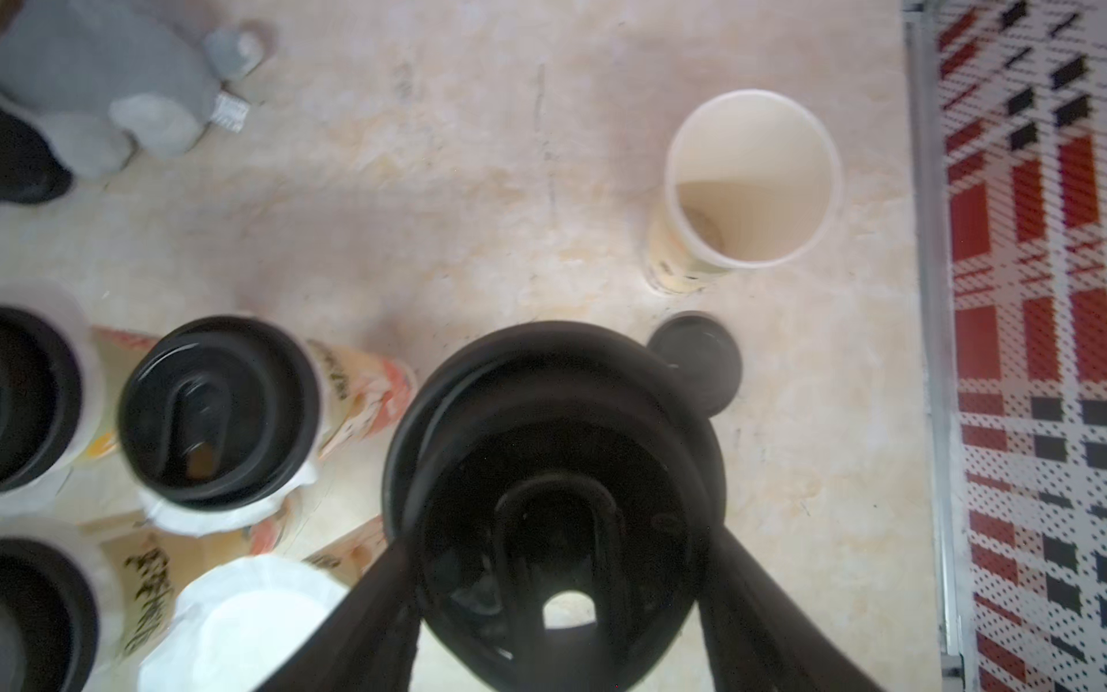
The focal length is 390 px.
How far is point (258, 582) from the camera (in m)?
0.182
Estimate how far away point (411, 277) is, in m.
0.376
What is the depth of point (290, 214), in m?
0.383
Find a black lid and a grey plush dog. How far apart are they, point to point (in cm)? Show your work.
Black lid: at (221, 395), depth ≈ 18.2 cm
Grey plush dog: at (109, 75), depth ≈ 31.6 cm
Offset in the image plane ≈ 30.7 cm
Depth offset = 31.6 - 18.2 = 13.4 cm
Distance = sqrt(offset in the image plane^2 + depth offset^2) = sqrt(30.7^2 + 13.4^2) = 33.5 cm
